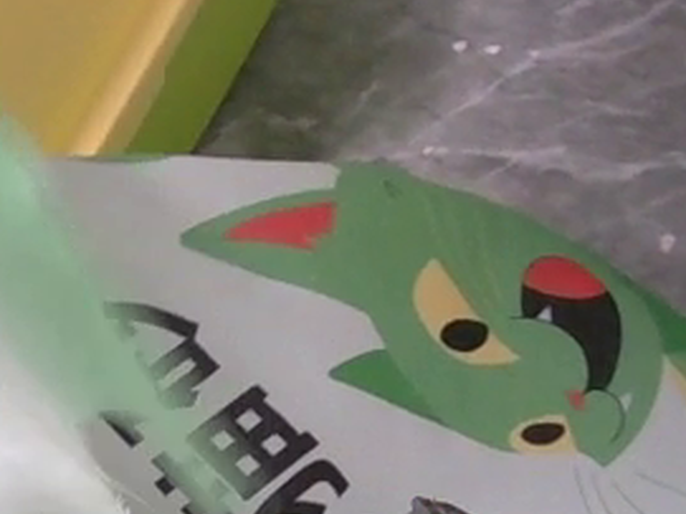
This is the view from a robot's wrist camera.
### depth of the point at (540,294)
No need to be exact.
24 cm

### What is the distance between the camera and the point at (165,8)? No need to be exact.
32 cm

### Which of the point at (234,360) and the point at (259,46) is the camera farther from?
The point at (259,46)

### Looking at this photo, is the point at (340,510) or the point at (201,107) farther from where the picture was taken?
The point at (201,107)

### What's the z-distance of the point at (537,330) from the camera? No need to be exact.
23 cm

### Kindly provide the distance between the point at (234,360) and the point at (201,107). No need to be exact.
19 cm

